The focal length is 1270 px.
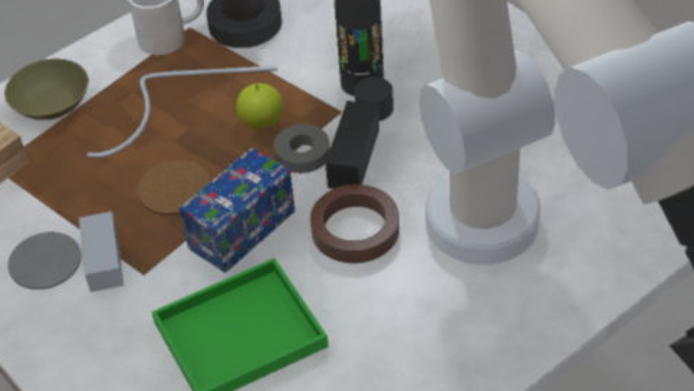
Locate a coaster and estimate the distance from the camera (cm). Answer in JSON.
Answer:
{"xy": [45, 260], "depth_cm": 154.1}

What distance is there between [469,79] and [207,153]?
1.442ft

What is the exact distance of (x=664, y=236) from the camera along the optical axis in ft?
4.988

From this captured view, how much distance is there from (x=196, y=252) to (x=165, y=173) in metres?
0.147

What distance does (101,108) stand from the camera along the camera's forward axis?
1.731 meters

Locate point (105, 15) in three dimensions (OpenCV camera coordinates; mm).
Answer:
(-553, -413, 2907)

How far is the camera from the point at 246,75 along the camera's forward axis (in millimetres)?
1761

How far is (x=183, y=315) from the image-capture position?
1.473 meters

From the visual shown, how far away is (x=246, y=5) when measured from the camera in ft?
5.809

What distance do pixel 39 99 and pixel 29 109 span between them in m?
0.023

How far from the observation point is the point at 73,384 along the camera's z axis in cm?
141.7

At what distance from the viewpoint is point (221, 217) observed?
1.477 meters

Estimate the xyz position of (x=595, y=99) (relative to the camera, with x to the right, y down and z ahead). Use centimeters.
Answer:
(19.3, -7.4, 100.2)

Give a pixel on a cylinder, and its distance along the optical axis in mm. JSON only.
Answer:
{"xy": [375, 95], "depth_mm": 1664}

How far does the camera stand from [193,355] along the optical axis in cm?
143.2
